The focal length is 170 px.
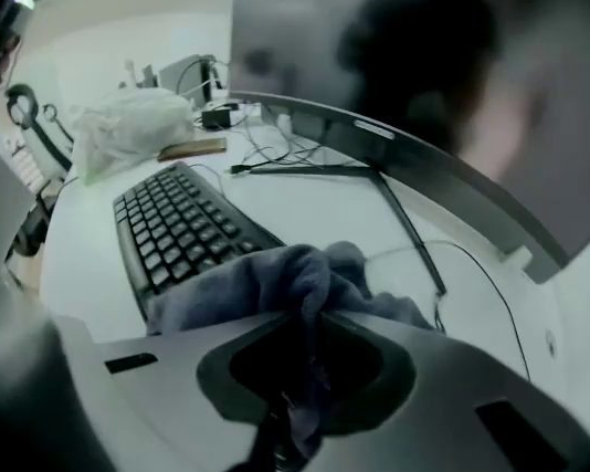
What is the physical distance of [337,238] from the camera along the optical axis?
0.635ft

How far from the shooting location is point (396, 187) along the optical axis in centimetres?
27.0

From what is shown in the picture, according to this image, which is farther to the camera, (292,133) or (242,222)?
(292,133)

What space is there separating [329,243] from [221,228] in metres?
0.12

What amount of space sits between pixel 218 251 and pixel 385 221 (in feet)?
0.69

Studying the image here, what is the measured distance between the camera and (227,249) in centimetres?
14.9

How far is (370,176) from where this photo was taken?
10.15 inches

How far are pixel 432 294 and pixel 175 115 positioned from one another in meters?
0.56

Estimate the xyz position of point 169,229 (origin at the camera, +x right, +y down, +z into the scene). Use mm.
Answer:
(-135, -5, 159)

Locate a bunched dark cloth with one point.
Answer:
(292, 278)

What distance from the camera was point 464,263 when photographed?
6.92 inches

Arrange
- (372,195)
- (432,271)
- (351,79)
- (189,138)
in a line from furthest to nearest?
1. (189,138)
2. (372,195)
3. (432,271)
4. (351,79)

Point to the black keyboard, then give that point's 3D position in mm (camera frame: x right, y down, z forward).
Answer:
[181,227], at (-120, -8, 161)

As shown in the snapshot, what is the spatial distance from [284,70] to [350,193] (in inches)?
8.38

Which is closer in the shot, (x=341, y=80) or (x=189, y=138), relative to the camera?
(x=341, y=80)

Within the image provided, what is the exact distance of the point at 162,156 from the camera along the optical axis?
0.29 m

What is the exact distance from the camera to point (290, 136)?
1.235 feet

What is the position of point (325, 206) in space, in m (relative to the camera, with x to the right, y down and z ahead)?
(0.042, -0.042, 0.228)

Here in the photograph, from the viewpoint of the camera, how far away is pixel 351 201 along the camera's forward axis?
0.24 metres
